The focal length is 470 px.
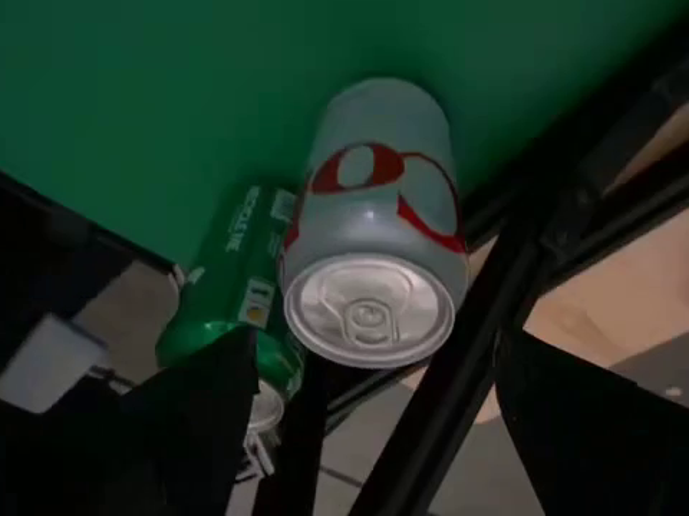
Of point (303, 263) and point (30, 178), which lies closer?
point (303, 263)

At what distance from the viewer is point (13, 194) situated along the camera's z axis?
0.298 m

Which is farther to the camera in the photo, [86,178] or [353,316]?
[86,178]

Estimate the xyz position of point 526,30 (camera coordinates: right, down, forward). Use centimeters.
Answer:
(7.9, -9.9, 20.4)

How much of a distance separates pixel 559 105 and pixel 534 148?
0.023m

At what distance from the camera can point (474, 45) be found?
0.210m

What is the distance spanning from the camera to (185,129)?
0.829ft

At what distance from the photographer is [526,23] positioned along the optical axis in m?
0.202

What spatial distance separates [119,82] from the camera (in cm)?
23.7

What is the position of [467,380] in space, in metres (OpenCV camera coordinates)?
(0.052, 0.052, 0.197)

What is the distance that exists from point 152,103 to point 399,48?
0.132 metres

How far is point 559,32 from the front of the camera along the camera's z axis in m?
0.203

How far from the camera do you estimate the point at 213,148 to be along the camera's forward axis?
0.852 ft

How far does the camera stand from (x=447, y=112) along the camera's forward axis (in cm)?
23.3

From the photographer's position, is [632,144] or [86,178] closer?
[632,144]

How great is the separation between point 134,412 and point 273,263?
0.156 metres

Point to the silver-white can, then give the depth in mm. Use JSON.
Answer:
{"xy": [373, 215], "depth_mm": 144}

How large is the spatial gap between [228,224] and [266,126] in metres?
0.058
